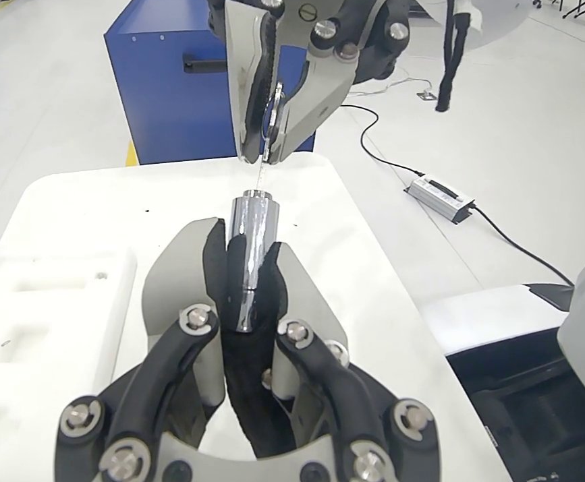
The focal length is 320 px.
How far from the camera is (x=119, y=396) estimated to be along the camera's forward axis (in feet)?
0.23

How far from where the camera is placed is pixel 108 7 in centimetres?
384.5

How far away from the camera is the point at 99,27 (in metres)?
3.24

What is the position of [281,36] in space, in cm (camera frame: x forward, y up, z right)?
(15.5, 9.7, -0.5)

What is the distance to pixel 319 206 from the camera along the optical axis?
57.7 cm

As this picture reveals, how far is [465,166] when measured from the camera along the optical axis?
1.90 metres

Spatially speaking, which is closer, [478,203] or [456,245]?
[456,245]

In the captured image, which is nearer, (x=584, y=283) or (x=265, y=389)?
(x=265, y=389)

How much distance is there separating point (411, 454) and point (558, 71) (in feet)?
13.95

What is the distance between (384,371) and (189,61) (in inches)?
23.08

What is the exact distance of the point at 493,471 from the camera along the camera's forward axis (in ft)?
1.05

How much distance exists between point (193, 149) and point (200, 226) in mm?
643

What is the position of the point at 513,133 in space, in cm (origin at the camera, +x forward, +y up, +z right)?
(223.5, 69.8, 142.4)

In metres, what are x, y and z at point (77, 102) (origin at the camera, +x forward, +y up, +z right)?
(2.049, 0.969, -1.473)

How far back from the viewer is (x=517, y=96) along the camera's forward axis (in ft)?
8.75

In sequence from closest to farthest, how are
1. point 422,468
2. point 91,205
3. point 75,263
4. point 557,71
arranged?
point 422,468 < point 75,263 < point 91,205 < point 557,71

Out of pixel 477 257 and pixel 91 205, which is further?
pixel 477 257

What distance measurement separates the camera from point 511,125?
2.31m

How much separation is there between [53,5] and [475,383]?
6.07 meters

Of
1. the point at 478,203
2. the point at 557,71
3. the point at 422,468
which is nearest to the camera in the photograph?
the point at 422,468

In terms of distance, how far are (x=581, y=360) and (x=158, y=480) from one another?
20.53 inches

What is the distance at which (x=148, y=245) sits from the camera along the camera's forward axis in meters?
0.48

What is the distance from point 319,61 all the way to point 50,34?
14.558 ft
